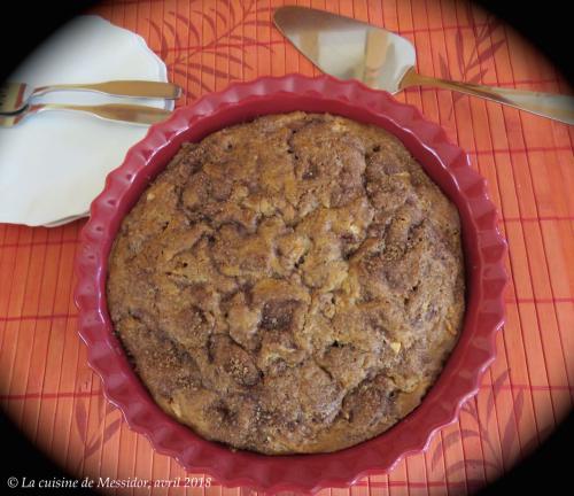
Q1. I need to know if the golden brown crust is closer than 80 cm to the camera. (yes/no)
A1. yes

Q2. How far away does the cake pan sit from the point where this was shot in centimeters?
A2. 46.2

Q3. Between the cake pan @ column 457, row 364 and the spot at pixel column 369, row 365, how far is it in centimeters?
A3. 5.4

Q4. Depth reading at the spot at pixel column 468, row 358 in centimeters?
A4. 46.1

Q5. the depth at the fork handle @ column 121, row 88 in centimeters?
A5. 57.6

Q6. Estimate depth: the spot at pixel column 428, row 301. Measure in centimeters.
A6. 46.3

Q7. Length of the straight line joining the fork handle @ column 121, row 88 and the golden brown crust @ column 291, row 285 in centimeters?
A7. 22.4

Q8. Camera distance of the spot at pixel column 204, row 216 in centimeters?
A8. 48.1

